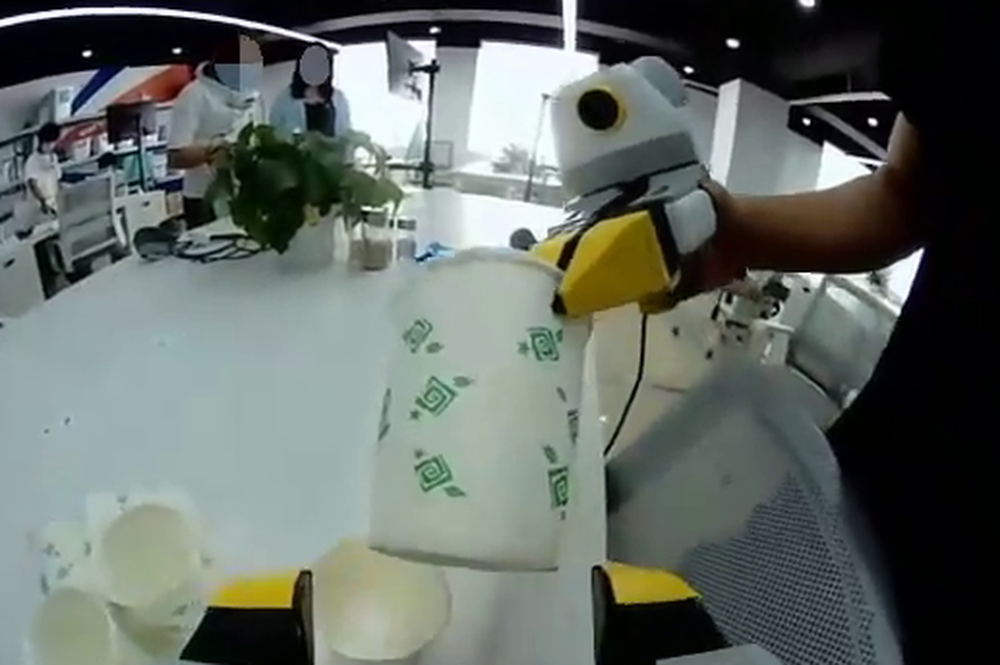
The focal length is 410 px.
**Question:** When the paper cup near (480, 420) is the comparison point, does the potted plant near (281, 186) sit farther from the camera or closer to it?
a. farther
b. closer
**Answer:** a. farther

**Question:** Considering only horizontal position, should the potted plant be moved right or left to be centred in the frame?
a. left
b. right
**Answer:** b. right

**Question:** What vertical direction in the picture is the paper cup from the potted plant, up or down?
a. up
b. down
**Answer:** b. down

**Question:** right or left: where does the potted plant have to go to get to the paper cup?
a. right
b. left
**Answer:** a. right

